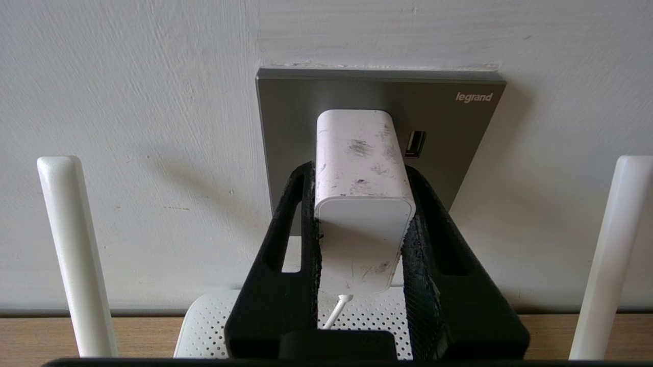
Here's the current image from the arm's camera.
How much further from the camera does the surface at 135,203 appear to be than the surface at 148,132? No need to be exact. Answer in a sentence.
That's about 3 cm.
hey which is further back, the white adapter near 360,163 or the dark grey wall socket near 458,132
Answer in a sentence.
The dark grey wall socket is farther.
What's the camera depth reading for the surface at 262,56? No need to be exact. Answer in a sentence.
It's roughly 11 cm from the lens.
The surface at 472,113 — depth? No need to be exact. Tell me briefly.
Close to 12 cm.
